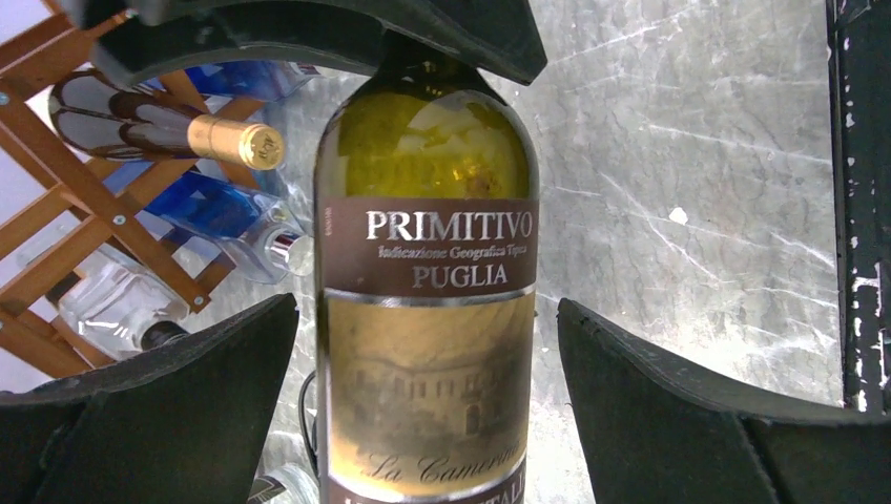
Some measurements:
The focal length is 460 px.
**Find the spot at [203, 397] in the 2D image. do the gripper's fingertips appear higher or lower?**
higher

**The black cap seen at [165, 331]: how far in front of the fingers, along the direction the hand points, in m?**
0.082 metres

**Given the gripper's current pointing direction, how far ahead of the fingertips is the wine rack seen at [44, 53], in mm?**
214 millimetres

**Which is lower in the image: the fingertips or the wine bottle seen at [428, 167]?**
the fingertips

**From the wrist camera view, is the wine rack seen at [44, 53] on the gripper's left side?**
yes

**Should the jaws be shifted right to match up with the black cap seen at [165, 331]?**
no

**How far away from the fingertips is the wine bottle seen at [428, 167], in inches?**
2.0 inches

